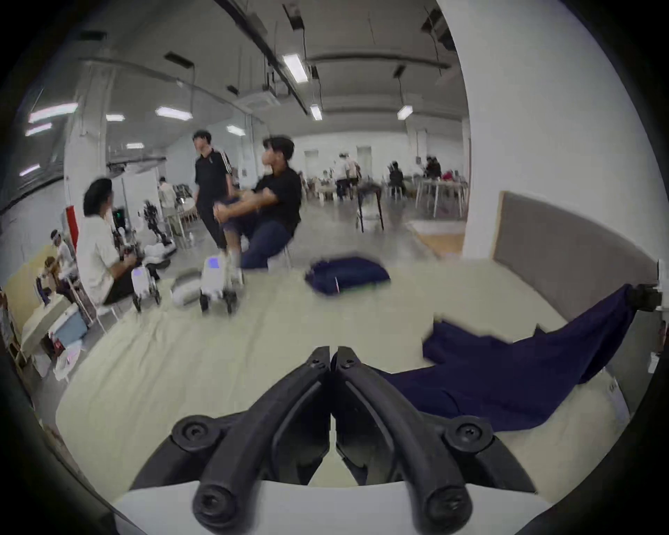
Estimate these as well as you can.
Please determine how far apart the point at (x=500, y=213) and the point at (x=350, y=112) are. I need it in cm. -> distance from the point at (x=500, y=213) to the point at (x=350, y=112) is roughly 796.1 centimetres
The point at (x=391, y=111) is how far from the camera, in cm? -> Measured from the camera, the point at (x=391, y=111) is 612.7 centimetres away.
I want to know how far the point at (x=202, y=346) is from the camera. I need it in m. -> Seen from the camera, the point at (x=202, y=346) lies at a depth of 0.472 metres.
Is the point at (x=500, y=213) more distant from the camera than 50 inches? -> no
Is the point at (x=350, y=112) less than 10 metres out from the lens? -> yes
